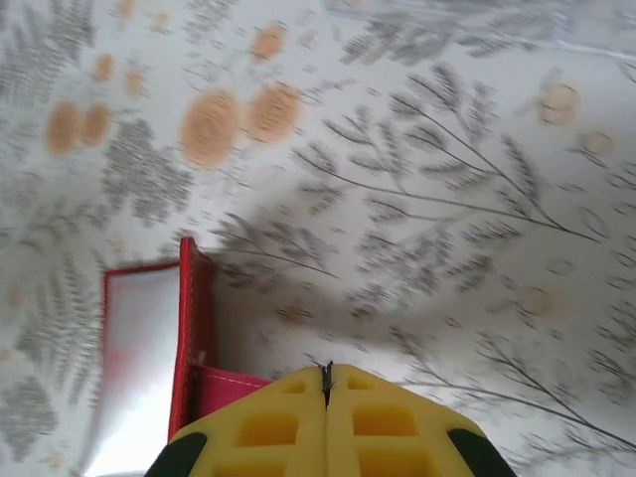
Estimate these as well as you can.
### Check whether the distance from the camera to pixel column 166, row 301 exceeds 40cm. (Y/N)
N

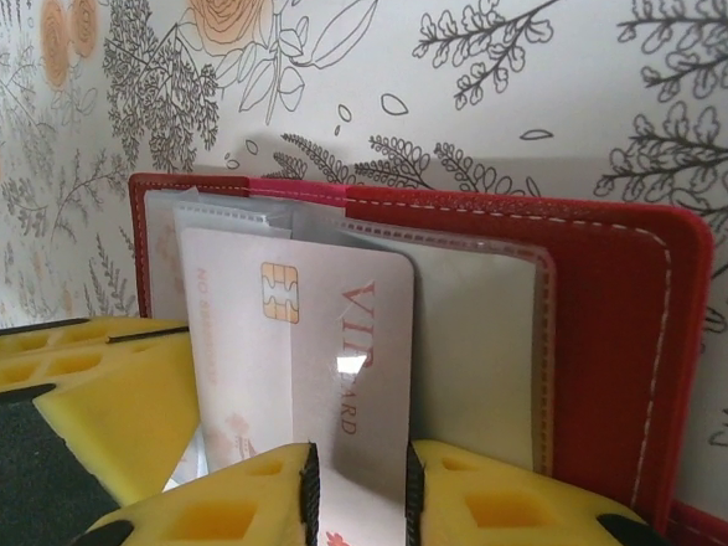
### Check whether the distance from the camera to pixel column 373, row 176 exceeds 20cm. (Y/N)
N

